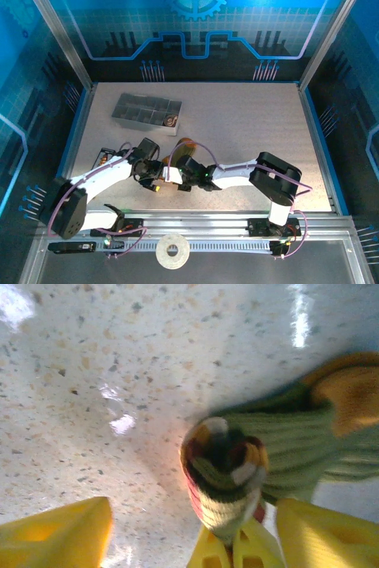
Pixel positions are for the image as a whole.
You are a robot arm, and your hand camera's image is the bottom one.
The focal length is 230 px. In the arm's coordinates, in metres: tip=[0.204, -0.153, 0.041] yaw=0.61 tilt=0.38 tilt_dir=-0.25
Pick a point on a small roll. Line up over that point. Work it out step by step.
Small roll: at (225, 473)
Spot straight below the gripper: (189, 499)
Gap right in the image: about 0.014 m
Gap up in the image: about 0.016 m
Image right, in the arm's axes = (cos(yaw), sin(yaw)) = (cos(0.61), sin(0.61)) = (0.820, 0.573)
Image up, in the arm's axes = (-sin(yaw), cos(yaw)) = (-0.573, 0.820)
Move = gap right * image right + gap up * image up = 0.014 * (0.820, 0.573) + 0.016 * (-0.573, 0.820) = (0.002, 0.021) m
Goal = tip + move = (0.204, -0.153) + (0.002, 0.021) = (0.206, -0.132) m
Distance to move = sqrt(0.002^2 + 0.021^2) = 0.021 m
Lined up before moving (within 0.02 m)? 0.021 >= 0.02, so no
